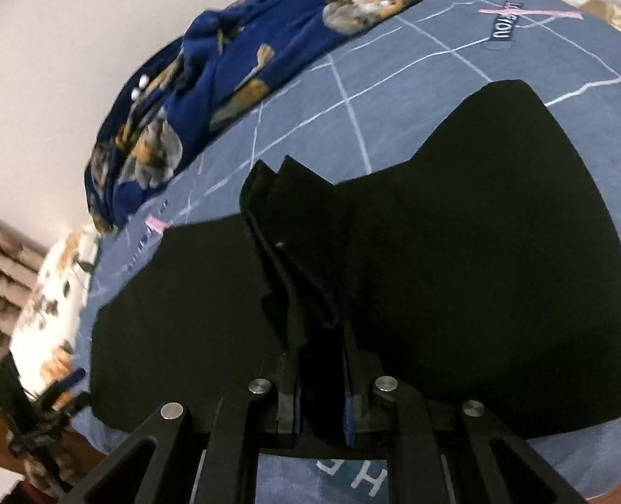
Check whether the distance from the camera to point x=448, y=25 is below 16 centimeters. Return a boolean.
False
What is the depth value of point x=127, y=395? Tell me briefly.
Measured from the camera, point x=127, y=395 is 0.254 meters away.
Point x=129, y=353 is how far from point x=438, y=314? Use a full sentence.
A straight line from point x=438, y=314 to point x=129, y=353 would be 0.330 meters long.
